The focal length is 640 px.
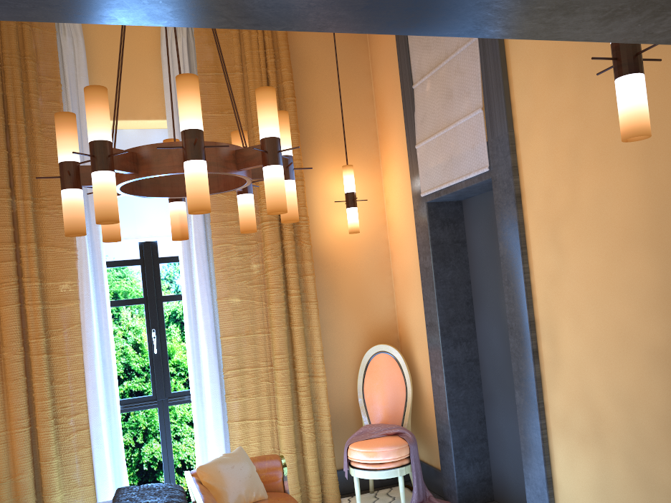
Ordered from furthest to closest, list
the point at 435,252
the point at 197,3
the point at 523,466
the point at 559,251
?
the point at 435,252 → the point at 523,466 → the point at 559,251 → the point at 197,3

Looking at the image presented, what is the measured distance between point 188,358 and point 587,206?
2967 mm

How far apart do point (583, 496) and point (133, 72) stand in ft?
13.4

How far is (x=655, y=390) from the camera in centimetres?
268

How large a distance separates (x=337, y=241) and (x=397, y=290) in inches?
25.0

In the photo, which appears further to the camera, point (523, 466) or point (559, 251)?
point (523, 466)

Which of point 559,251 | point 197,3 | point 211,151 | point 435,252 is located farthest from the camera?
point 435,252

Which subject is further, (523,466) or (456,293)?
(456,293)

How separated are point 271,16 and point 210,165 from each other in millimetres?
1549

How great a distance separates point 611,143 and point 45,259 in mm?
3549

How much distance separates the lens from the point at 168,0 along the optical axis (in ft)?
3.54

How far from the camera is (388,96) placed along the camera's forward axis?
16.7ft

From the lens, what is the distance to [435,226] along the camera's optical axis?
4511mm

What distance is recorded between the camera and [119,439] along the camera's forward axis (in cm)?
440

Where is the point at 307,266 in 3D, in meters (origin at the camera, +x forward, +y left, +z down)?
(4.83, 0.22, 0.12)

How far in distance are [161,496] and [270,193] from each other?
184cm

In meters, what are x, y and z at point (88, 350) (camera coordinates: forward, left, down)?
(4.33, 1.69, 0.68)

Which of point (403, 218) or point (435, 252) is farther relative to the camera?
point (403, 218)

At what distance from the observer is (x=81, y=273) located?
4.37m

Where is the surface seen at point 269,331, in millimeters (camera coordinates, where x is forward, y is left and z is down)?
(4753, 497, 600)

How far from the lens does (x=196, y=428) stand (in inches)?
180

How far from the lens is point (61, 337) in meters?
4.30

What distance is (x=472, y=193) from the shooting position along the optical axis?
425 cm
